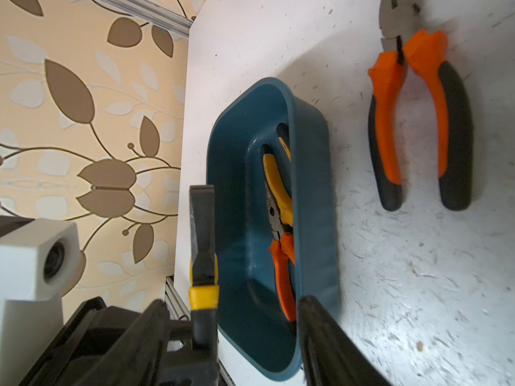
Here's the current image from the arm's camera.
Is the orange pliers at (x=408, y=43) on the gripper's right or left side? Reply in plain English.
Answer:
The orange pliers at (x=408, y=43)? right.
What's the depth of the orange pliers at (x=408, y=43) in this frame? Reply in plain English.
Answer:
That's 14.2 cm.
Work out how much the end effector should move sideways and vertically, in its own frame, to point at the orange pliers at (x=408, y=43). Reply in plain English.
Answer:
It's 11.2 cm right and 10.5 cm up.
